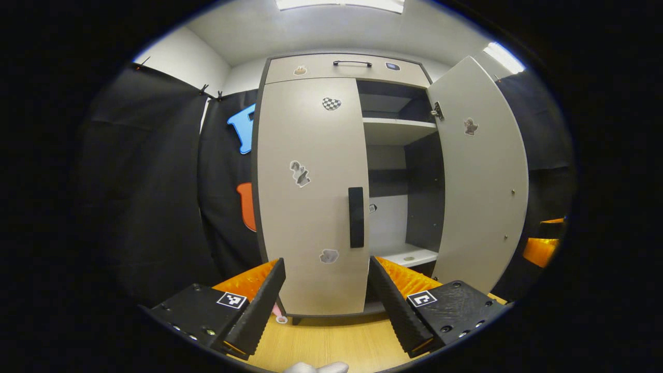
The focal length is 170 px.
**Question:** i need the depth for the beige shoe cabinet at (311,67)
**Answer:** 35.9 centimeters

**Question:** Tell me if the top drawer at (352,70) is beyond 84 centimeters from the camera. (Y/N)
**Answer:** N

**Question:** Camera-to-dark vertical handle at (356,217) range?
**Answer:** 35.2 centimeters

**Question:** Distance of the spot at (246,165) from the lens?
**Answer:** 82.8 centimeters

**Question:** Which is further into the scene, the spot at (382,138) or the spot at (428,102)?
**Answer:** The spot at (382,138)

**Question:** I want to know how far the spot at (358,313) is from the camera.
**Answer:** 40.1 centimeters

